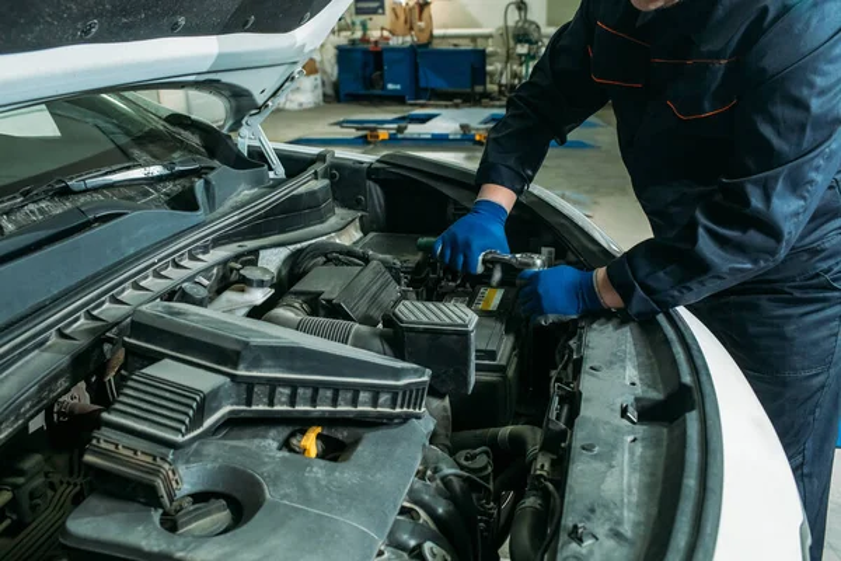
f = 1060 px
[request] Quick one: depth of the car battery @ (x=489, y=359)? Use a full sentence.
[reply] The camera sees the car battery @ (x=489, y=359) at a depth of 165.0 cm.
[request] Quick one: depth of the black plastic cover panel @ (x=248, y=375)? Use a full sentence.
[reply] The camera sees the black plastic cover panel @ (x=248, y=375) at a depth of 129.4 cm.
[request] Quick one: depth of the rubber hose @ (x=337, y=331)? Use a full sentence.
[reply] The camera sees the rubber hose @ (x=337, y=331) at a depth of 154.4 cm.
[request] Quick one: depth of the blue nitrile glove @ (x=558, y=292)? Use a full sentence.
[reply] The camera sees the blue nitrile glove @ (x=558, y=292) at a depth of 167.3 cm.
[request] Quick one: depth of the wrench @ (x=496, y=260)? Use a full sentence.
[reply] The camera sees the wrench @ (x=496, y=260) at a depth of 182.0 cm.
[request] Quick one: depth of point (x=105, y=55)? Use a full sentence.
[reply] The camera sees point (x=105, y=55) at a depth of 146.1 cm.
